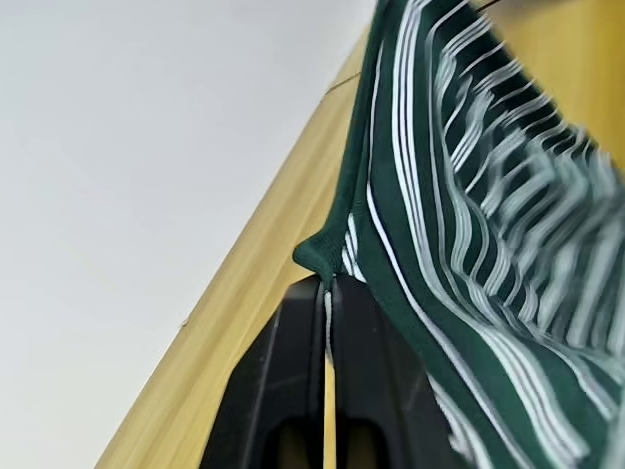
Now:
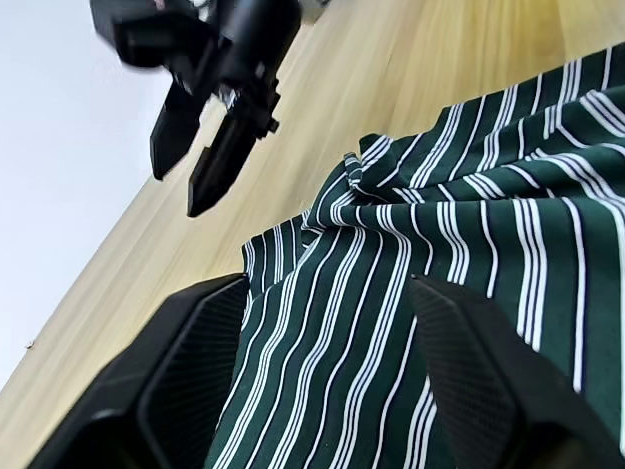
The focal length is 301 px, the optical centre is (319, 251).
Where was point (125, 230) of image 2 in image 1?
[269, 245]
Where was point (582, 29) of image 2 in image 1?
out of view
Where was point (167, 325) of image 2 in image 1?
on the gripper
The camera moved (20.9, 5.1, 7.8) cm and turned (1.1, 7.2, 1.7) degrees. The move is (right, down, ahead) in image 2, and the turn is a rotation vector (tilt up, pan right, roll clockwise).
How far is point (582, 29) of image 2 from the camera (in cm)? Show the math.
In image 1: out of view, so can't triangulate
Depth ≈ 22.3 cm
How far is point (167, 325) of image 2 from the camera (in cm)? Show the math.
In image 1: it moves with the camera, so can't triangulate
Depth ≈ 6.4 cm
